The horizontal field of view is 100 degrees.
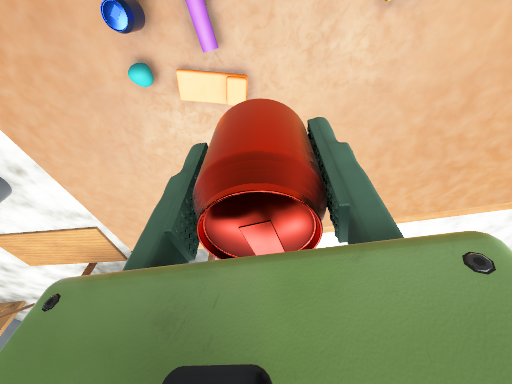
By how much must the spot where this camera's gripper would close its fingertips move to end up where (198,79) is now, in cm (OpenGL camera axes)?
(-15.4, 26.3, -42.8)

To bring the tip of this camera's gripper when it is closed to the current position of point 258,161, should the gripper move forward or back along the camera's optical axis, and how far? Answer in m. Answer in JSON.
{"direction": "back", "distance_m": 0.064}

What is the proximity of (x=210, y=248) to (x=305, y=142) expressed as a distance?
6.6 cm

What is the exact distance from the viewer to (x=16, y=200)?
2.13 m

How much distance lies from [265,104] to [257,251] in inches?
3.01

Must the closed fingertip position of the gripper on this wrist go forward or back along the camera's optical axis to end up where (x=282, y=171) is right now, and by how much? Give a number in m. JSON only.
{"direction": "back", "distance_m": 0.064}

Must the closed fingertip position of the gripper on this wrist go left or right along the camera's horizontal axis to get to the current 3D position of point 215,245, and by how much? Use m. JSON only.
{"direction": "left", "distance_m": 0.021}

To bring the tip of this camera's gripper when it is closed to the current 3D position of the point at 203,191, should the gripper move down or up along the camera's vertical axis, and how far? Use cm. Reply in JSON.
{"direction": "down", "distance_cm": 3.3}

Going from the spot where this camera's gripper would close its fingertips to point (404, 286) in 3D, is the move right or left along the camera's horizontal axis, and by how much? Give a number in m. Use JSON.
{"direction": "right", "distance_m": 0.024}

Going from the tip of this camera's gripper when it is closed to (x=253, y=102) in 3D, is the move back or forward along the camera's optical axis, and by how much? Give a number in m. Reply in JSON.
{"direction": "back", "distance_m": 0.023}

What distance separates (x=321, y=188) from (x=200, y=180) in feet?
0.16

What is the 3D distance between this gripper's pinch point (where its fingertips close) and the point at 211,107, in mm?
554

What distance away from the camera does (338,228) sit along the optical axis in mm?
81

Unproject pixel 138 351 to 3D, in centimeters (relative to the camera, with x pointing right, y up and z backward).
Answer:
(-2.2, -3.0, -4.1)

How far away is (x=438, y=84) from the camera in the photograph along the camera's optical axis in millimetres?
581

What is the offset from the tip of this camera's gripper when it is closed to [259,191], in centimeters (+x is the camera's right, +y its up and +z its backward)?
(-0.1, -3.3, 7.0)

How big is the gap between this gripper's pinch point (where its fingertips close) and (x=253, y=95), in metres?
0.53

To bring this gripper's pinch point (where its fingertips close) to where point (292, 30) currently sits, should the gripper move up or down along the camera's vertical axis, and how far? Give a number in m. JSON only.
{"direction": "up", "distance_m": 0.348}

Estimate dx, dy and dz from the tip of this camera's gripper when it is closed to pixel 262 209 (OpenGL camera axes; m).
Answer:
(0.001, -0.040, 0.060)

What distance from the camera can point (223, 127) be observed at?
4.31 inches
